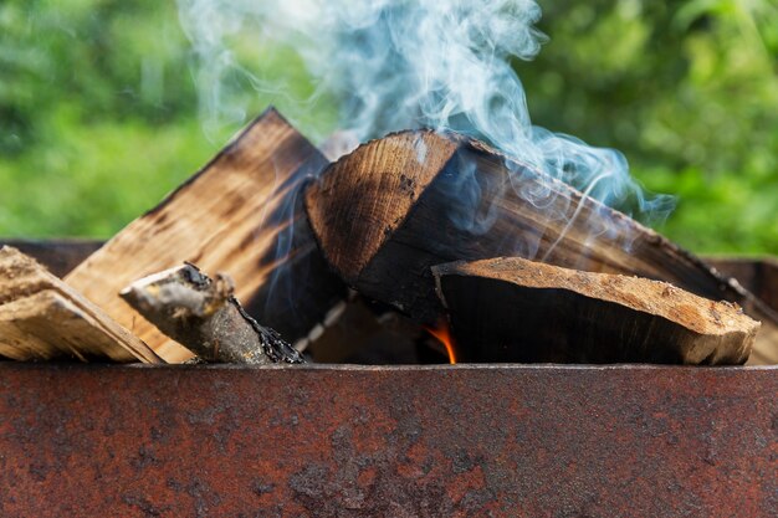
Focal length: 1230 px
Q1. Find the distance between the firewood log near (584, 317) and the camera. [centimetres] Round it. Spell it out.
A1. Eighty-six centimetres.

